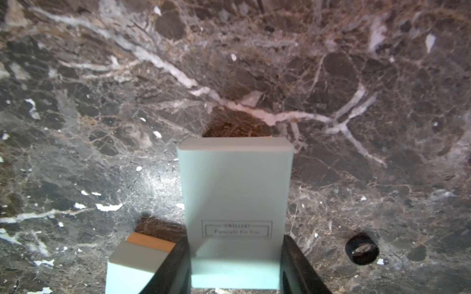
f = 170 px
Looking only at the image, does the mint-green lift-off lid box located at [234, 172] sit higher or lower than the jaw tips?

higher

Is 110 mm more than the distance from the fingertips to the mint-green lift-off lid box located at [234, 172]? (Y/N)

Y

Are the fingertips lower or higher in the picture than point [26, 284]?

higher

